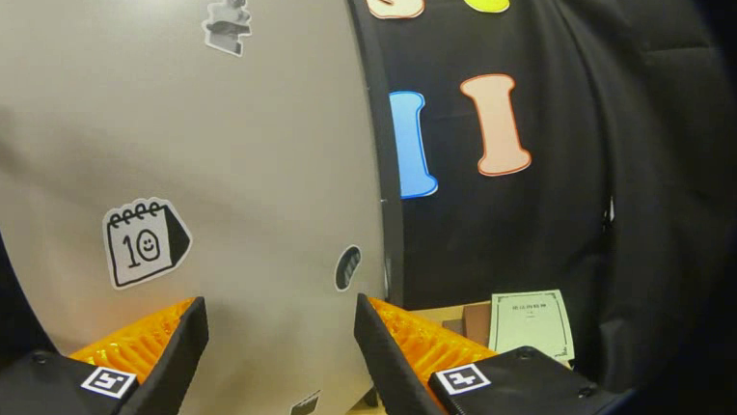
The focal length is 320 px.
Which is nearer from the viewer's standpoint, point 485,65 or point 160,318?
point 160,318

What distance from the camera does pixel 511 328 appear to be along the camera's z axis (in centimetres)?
51.2

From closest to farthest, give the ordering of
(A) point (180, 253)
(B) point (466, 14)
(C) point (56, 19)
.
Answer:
(C) point (56, 19) → (A) point (180, 253) → (B) point (466, 14)

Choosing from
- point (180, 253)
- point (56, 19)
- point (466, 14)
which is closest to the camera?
point (56, 19)

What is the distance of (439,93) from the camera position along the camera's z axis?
2.575 ft

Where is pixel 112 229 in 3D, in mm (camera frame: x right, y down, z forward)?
(-109, 15, 100)

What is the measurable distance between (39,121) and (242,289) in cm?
15.4

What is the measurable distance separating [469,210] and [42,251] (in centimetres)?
86.8

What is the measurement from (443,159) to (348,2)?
59.5 cm

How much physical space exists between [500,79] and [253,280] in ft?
2.850

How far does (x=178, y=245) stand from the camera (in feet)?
0.435

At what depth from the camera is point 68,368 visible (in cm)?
4.7

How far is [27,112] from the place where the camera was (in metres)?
0.056

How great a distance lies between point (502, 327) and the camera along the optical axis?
20.55 inches

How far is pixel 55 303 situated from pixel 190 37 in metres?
0.172

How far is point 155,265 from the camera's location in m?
0.121

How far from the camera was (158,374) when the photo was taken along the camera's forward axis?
0.227ft

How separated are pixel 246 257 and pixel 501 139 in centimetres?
79.9

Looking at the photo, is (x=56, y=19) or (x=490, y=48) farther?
(x=490, y=48)

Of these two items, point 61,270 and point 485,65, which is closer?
point 61,270

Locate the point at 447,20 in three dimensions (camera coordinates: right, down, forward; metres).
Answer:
(0.282, -0.599, 0.745)

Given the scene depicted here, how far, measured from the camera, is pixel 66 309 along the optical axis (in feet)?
0.251

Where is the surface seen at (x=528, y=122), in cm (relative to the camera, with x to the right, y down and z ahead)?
(47.6, -24.7, 77.0)
